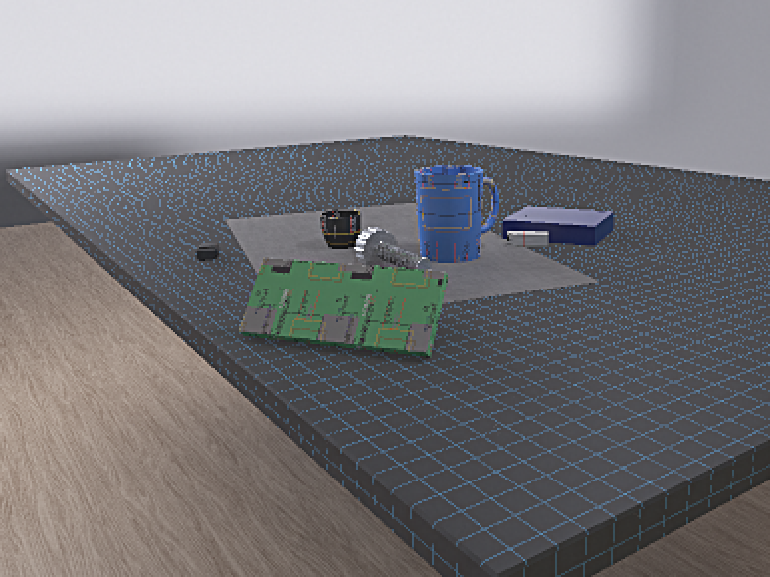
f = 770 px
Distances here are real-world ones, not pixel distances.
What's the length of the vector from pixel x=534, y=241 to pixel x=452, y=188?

approx. 0.156m

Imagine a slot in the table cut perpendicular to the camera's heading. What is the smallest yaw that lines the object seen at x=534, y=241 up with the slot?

approx. 11°

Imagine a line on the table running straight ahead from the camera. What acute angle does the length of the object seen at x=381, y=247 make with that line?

approx. 29°

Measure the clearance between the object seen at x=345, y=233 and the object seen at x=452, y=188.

approx. 0.090m

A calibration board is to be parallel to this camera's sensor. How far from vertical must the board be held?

approx. 17°

